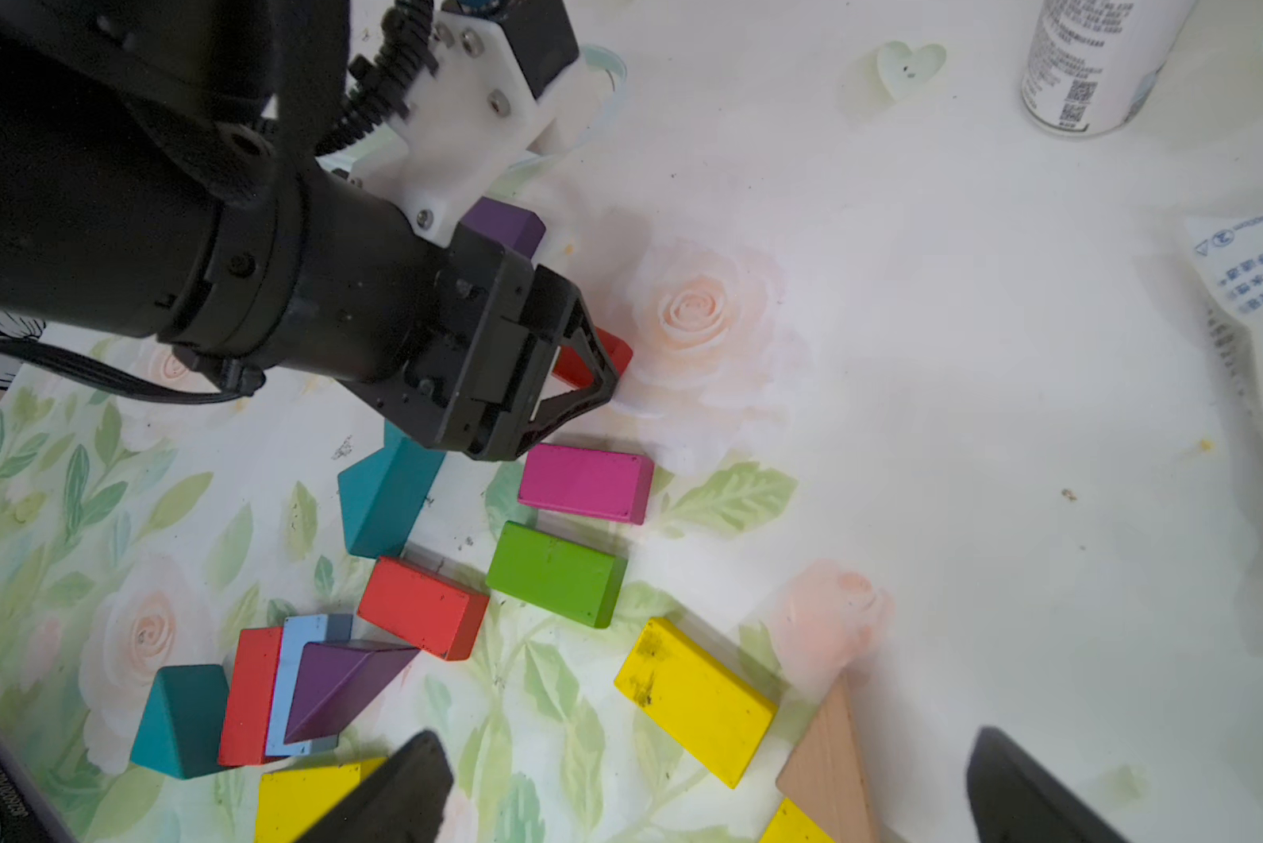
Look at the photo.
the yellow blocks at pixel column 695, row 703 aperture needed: 3.2 cm.
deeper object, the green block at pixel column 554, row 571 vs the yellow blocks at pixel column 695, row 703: The green block.
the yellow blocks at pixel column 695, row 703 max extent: 5.9 cm.
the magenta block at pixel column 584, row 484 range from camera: 24.4 cm.
